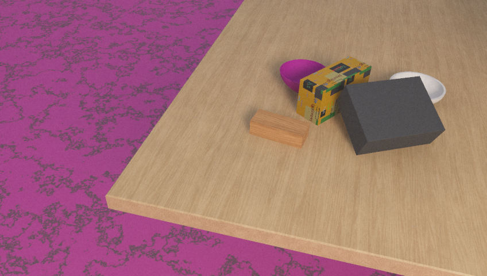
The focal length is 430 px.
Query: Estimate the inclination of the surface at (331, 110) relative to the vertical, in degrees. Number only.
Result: 0
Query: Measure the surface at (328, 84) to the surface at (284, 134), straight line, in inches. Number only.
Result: 4.6
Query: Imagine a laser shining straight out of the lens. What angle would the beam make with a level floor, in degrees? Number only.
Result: 39
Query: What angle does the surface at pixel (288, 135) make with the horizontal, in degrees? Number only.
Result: 90
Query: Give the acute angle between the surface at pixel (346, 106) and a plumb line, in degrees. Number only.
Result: 0
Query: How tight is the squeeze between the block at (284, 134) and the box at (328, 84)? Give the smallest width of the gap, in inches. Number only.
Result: 1.4
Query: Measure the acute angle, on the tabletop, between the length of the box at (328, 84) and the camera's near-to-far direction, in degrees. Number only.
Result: 47
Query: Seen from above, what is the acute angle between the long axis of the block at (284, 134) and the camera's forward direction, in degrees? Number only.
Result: 67
